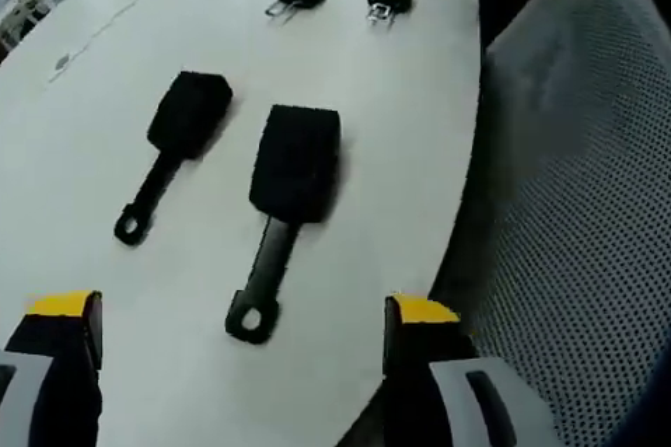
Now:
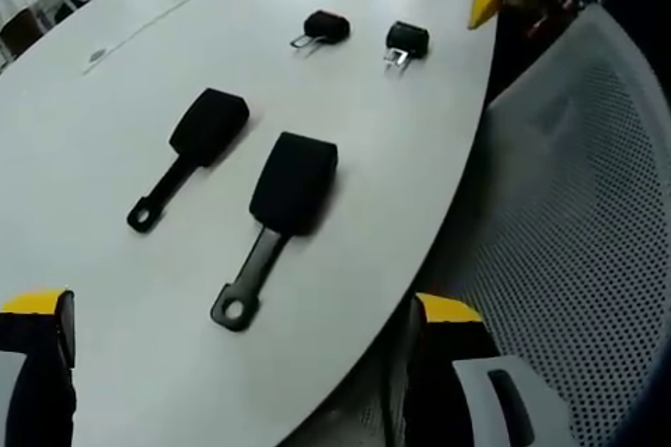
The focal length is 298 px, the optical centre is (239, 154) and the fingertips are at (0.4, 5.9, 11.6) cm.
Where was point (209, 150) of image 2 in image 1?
[193, 140]
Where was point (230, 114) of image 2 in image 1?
[210, 96]
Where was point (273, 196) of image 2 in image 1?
[275, 180]
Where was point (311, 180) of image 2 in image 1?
[315, 155]
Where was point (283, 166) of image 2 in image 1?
[280, 143]
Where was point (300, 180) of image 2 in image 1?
[302, 157]
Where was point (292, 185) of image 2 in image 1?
[293, 168]
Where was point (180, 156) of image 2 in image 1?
[161, 152]
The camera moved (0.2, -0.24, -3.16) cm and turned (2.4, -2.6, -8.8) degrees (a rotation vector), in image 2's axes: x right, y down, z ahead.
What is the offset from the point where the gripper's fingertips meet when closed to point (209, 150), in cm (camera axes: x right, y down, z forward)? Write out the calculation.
In image 1: (193, 140)
Lens distortion: small
With the camera's turn undone = (193, 140) rotated by (-2.4, 2.6, 8.8) degrees = (208, 147)
Parallax in y = 147 - 150 = -3 px, too small to triangulate
Estimated depth: about 26.4 cm
Right of the camera = (x - centre x) * depth / focal length = (209 - 239) * 26.4 / 298 = -2.7 cm
Down from the camera = (y - centre y) * depth / focal length = (150 - 154) * 26.4 / 298 = -0.4 cm
Offset = (right, down, depth) - fingertips = (-2.7, -0.4, 26.4) - (0.4, 5.9, 11.6) = (-3.1, -6.3, 14.8) cm
Between the fingers? no
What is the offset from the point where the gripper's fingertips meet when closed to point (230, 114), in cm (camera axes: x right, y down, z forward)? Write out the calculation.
In image 1: (210, 96)
Lens distortion: small
With the camera's turn undone = (210, 96) rotated by (-2.4, 2.6, 8.8) degrees = (232, 106)
Parallax in y = 106 - 114 = -8 px, too small to triangulate
Estimated depth: about 27.2 cm
Right of the camera = (x - centre x) * depth / focal length = (230 - 239) * 27.2 / 298 = -0.8 cm
Down from the camera = (y - centre y) * depth / focal length = (114 - 154) * 27.2 / 298 = -3.7 cm
Offset = (right, down, depth) - fingertips = (-0.8, -3.7, 27.2) - (0.4, 5.9, 11.6) = (-1.2, -9.6, 15.6) cm
Between the fingers? no
